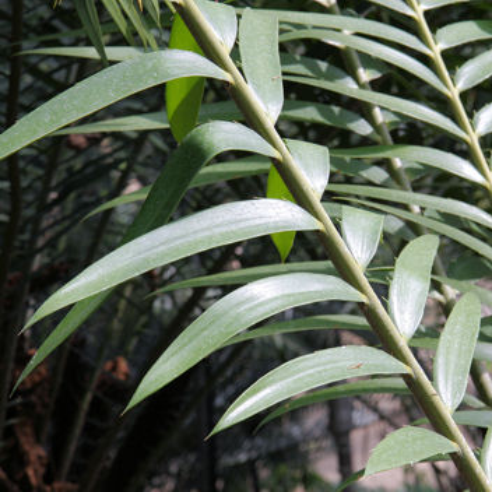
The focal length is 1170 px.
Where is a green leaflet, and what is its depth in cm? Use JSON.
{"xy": [179, 246], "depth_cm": 67.1}
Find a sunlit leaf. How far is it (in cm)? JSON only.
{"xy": [238, 322], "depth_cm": 68.4}
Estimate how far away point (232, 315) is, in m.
0.688
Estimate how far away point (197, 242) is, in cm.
67.9
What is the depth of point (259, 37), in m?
0.837
